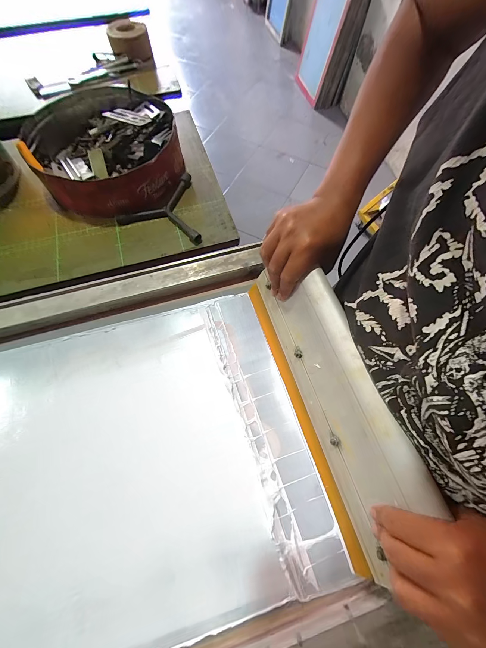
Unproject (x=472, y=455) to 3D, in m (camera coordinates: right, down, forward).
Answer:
(0.157, 0.090, 0.182)

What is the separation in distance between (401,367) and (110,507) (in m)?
0.338

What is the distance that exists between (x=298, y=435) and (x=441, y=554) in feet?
0.546

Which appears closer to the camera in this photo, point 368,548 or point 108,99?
point 368,548

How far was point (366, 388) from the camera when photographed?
24.0cm

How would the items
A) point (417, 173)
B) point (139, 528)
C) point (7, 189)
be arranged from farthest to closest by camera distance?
1. point (7, 189)
2. point (139, 528)
3. point (417, 173)

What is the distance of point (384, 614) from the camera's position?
241 mm

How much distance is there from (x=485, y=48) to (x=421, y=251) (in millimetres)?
125

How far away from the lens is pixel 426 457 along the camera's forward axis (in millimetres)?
216

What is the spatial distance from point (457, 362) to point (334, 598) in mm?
270

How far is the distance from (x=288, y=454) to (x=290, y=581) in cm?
11.7

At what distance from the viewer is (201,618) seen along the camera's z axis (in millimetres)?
260

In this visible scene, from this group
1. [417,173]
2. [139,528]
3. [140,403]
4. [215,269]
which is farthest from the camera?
[215,269]

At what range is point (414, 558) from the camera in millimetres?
187

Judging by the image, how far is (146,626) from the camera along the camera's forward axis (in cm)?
25.5

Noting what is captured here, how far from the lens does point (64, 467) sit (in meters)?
0.319

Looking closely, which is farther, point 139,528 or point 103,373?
point 103,373

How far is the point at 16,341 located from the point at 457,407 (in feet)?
1.665

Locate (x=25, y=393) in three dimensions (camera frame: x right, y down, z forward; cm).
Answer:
(-28.7, 9.2, 34.9)

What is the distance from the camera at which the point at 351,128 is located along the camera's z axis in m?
0.314

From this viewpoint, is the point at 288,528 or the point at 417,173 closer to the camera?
the point at 417,173

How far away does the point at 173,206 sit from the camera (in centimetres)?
48.9

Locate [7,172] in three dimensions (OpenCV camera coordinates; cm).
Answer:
(-42.8, -27.6, 48.3)
